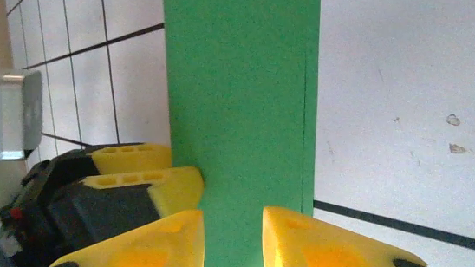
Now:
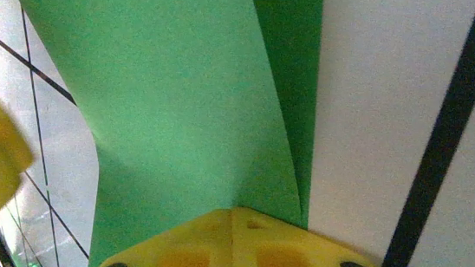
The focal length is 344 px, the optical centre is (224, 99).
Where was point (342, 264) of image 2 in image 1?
on the gripper
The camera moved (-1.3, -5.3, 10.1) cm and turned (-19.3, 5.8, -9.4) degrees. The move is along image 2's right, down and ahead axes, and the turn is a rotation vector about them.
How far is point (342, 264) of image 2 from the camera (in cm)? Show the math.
In image 1: it moves with the camera, so can't triangulate
Estimated depth: about 6.1 cm
